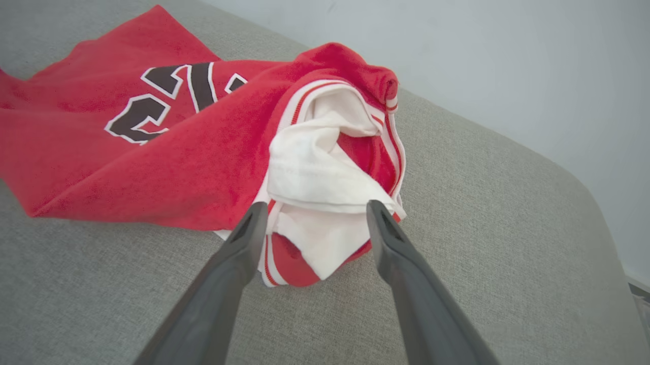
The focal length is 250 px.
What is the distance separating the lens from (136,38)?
0.210 m

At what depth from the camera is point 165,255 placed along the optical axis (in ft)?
0.518

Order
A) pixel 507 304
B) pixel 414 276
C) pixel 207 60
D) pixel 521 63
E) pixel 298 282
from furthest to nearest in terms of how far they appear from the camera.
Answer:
pixel 521 63, pixel 207 60, pixel 507 304, pixel 298 282, pixel 414 276

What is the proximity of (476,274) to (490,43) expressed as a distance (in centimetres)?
40.8

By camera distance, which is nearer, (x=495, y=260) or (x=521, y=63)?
(x=495, y=260)

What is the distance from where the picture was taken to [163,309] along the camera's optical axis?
0.477 ft

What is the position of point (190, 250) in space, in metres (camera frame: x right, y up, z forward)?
(-0.090, -0.032, 0.162)

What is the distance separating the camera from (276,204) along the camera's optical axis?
142 mm

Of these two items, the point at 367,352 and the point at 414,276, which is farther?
the point at 367,352

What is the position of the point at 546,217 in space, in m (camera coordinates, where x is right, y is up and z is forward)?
(0.244, -0.017, 0.267)

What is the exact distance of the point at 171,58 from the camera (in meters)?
0.218

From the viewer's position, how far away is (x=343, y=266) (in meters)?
0.179

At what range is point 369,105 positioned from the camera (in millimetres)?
172

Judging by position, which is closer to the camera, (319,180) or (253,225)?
(253,225)

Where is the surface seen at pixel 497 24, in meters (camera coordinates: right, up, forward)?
(0.272, 0.282, 0.378)

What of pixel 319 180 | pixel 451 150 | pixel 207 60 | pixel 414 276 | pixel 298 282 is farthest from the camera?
pixel 451 150

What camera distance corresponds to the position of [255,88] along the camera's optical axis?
15.0cm

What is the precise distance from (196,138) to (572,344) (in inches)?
12.78

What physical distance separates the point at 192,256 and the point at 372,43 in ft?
1.577

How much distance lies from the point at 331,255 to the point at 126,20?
13.55 inches

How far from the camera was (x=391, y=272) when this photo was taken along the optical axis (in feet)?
0.277

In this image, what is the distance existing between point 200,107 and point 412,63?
0.427m

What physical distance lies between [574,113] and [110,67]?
666mm
